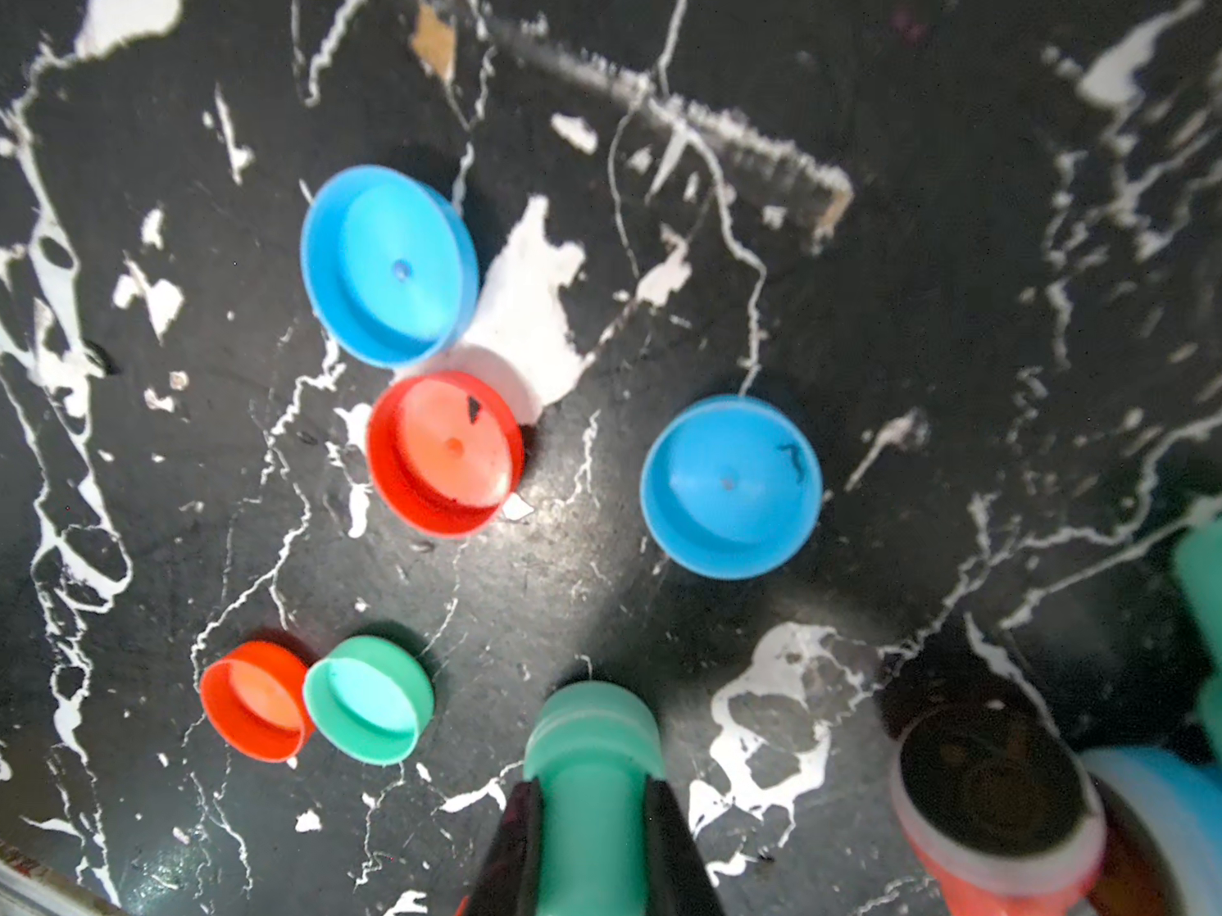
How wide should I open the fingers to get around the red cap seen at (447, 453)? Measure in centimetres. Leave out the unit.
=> 2.6
